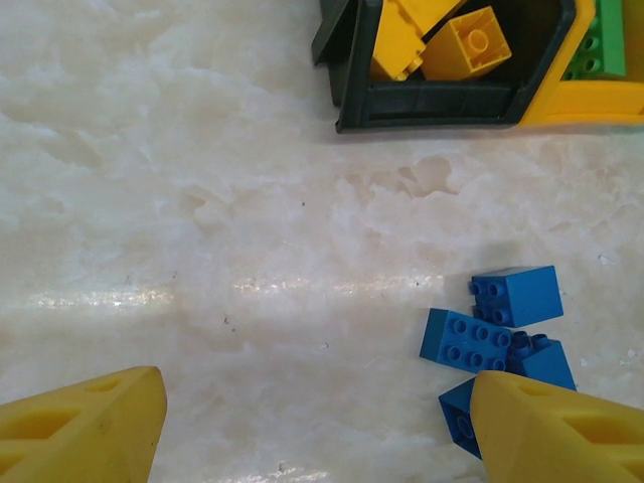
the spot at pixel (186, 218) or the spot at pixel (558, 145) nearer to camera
the spot at pixel (186, 218)

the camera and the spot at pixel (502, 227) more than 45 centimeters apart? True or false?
false

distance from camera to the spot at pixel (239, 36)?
23.3 centimeters

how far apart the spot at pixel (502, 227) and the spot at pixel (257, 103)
18.4 centimeters

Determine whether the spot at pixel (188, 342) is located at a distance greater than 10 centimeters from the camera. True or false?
true

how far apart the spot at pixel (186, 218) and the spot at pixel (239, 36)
11.3 centimeters

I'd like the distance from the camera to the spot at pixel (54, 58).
20.4 centimeters

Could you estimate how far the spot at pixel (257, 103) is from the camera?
23.2 centimeters

